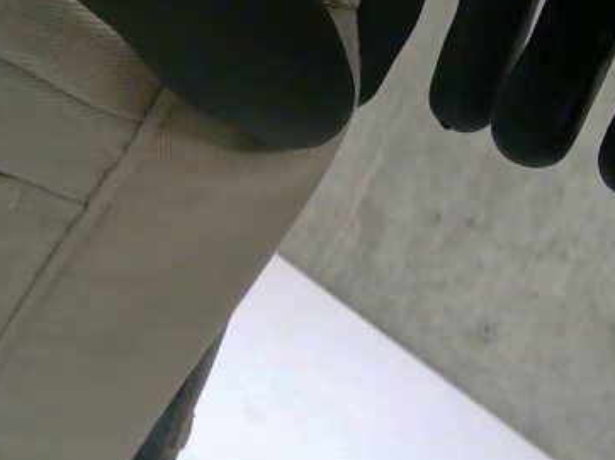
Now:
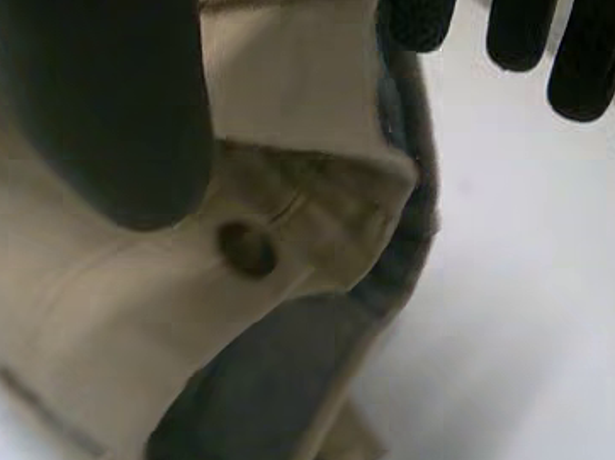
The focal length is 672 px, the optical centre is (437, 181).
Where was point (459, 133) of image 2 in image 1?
[264, 459]
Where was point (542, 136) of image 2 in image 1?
[352, 438]
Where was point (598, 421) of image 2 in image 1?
out of view
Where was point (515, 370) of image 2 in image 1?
out of view
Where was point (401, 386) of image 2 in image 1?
out of view
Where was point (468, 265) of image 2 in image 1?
out of view
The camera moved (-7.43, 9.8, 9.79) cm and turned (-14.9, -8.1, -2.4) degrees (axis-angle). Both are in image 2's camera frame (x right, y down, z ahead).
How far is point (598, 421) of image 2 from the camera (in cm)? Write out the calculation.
Match in image 1: out of view, so can't triangulate
Estimated depth ≈ 29.0 cm
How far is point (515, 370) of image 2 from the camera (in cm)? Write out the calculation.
Match in image 1: out of view, so can't triangulate
Estimated depth ≈ 29.2 cm
